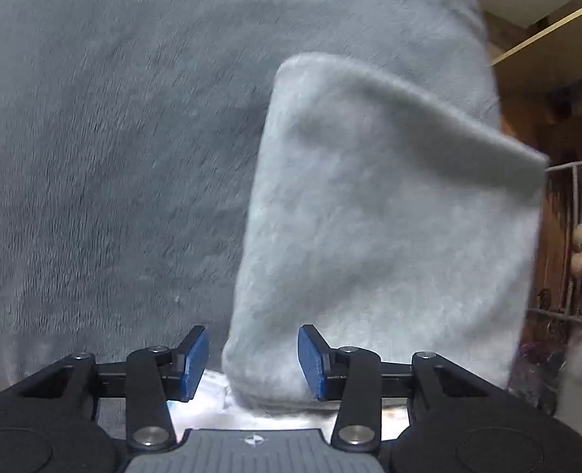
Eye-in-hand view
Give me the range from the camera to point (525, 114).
Approximately 85.1 cm

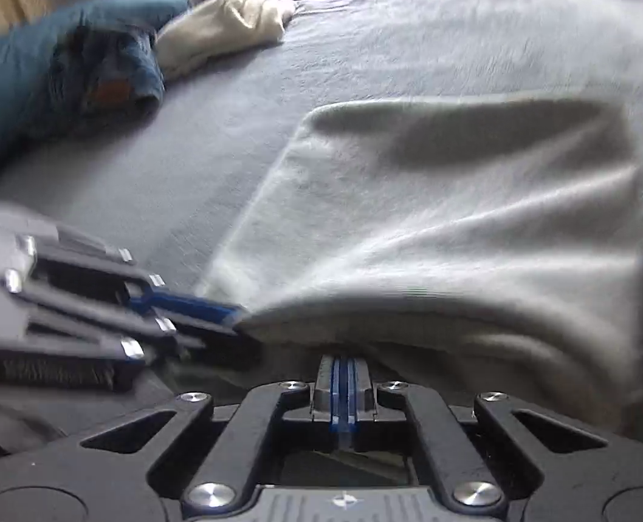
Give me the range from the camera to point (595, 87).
Approximately 34.2 cm

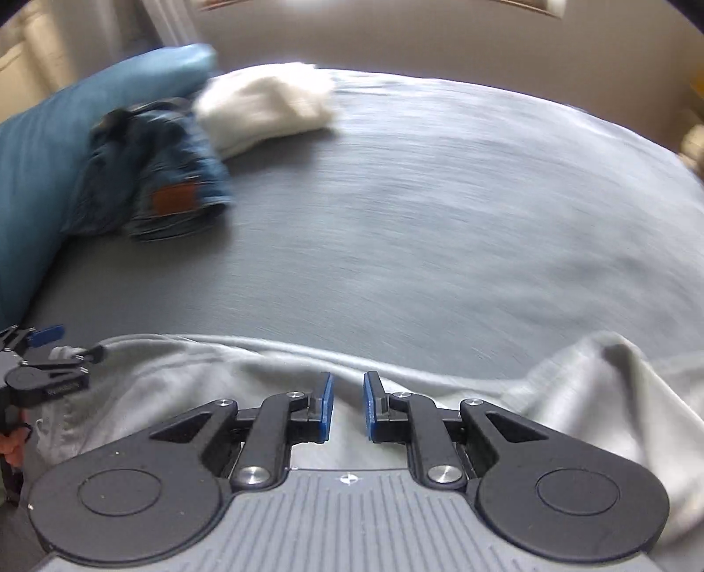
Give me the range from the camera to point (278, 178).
Approximately 42.1 cm

